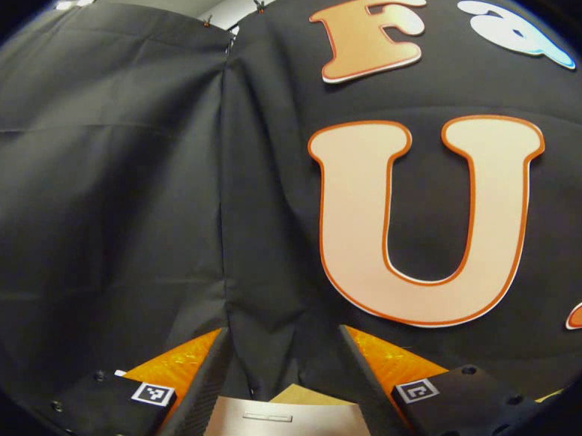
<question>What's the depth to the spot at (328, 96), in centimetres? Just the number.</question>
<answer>35.7</answer>
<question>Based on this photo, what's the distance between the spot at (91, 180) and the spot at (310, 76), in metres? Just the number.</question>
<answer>0.483</answer>
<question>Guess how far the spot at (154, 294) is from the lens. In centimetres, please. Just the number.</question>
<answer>43.9</answer>
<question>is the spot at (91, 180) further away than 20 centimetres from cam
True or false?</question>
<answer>True.</answer>
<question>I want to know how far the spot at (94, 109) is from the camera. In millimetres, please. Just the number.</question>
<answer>333</answer>
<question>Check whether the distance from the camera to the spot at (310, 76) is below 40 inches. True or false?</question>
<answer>True.</answer>
